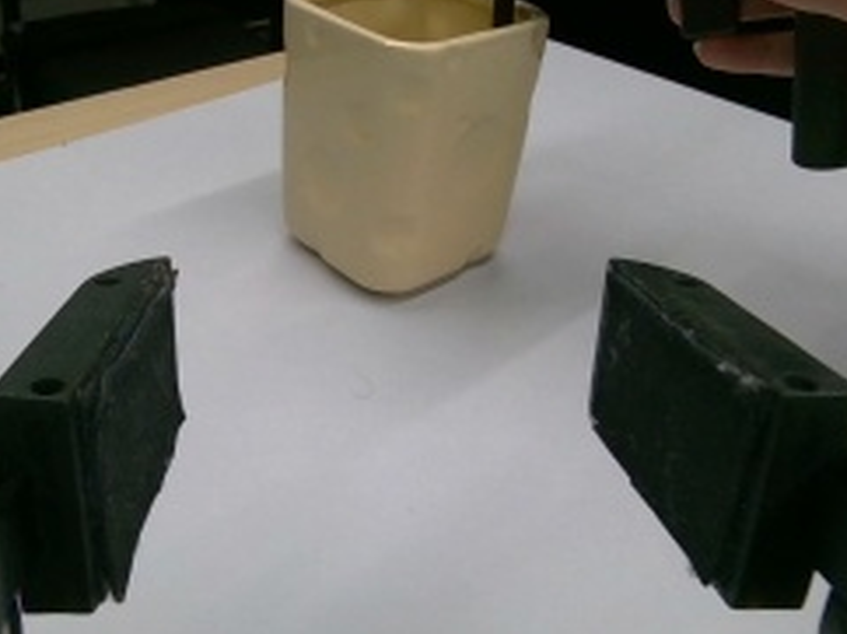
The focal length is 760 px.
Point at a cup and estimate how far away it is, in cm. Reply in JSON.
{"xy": [407, 78], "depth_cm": 25.8}
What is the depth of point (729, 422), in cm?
7.8
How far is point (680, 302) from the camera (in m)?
0.092
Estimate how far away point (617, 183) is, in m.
0.419
